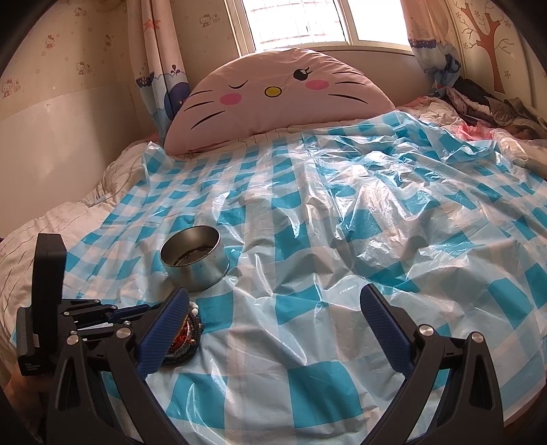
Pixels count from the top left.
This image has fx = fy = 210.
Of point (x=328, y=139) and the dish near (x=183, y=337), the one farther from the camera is point (x=328, y=139).
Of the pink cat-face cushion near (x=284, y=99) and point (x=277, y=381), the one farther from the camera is the pink cat-face cushion near (x=284, y=99).
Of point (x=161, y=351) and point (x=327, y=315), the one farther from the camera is point (x=327, y=315).
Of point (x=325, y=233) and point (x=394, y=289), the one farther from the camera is point (x=325, y=233).
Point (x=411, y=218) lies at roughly 25 centimetres from the camera.
